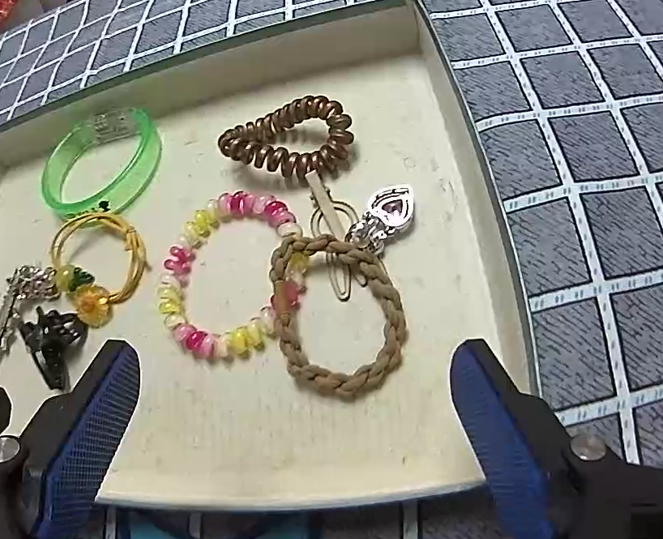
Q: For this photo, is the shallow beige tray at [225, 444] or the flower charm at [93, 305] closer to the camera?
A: The shallow beige tray
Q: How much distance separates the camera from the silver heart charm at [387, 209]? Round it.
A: 20 cm
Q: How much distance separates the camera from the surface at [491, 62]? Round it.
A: 23 cm
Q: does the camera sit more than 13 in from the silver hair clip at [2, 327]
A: No
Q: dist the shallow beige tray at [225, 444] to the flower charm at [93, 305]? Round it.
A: 9 cm
